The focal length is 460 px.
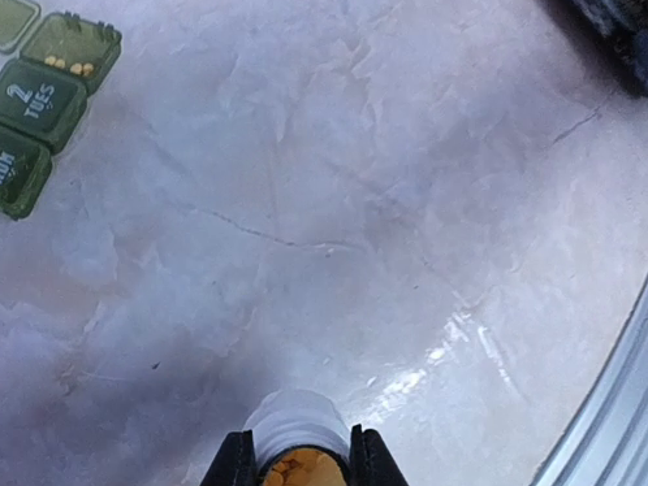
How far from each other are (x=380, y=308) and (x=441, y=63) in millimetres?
142

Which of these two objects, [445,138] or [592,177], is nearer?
[445,138]

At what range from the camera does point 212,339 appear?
0.168 metres

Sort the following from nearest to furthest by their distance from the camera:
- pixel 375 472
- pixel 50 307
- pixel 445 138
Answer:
pixel 375 472 < pixel 50 307 < pixel 445 138

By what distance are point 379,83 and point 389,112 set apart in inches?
0.66

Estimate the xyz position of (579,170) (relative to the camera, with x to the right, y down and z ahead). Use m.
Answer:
(0.156, -0.042, 0.249)

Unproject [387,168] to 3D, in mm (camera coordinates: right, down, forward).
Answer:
(29, -34, 208)

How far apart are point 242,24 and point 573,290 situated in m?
0.221

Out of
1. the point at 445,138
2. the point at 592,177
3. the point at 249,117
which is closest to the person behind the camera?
the point at 249,117

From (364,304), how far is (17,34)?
7.43 inches

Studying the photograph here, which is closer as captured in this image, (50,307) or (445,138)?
(50,307)

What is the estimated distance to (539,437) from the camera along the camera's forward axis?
7.74 inches

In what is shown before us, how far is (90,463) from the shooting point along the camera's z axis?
0.142m

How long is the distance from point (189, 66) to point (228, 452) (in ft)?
0.558

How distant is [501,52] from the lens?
0.256 m

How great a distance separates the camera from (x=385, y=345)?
18.7 cm

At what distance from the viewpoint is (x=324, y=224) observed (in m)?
0.192

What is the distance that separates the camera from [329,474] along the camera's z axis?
8.9 cm

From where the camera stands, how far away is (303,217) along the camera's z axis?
7.49 inches

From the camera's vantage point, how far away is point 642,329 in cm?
23.4

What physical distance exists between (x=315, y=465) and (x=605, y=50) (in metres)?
0.368

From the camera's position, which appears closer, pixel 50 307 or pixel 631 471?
pixel 50 307

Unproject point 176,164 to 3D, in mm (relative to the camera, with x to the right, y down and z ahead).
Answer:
(-60, -32, 180)
